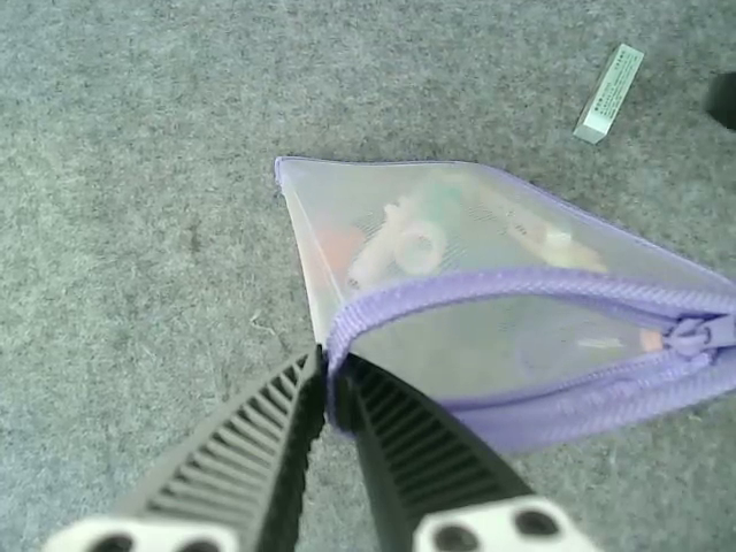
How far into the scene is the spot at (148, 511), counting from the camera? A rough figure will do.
Approximately 3 in
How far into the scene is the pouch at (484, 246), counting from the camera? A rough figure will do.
Approximately 11 in
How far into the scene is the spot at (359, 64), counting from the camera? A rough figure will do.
Approximately 13 in
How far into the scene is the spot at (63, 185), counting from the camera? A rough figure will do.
Approximately 12 in
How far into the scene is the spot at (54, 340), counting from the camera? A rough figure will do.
Approximately 12 in
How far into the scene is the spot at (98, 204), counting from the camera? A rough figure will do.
Approximately 12 in
